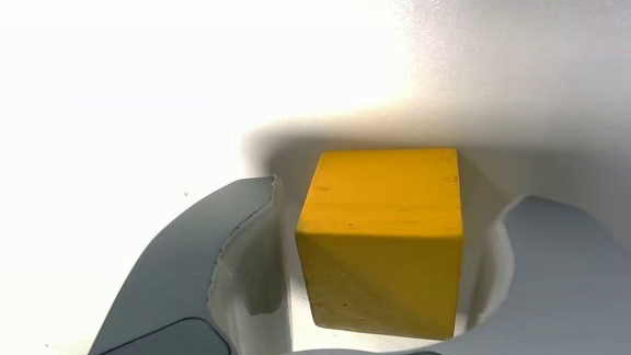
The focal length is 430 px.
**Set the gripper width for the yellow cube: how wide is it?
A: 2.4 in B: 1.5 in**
B

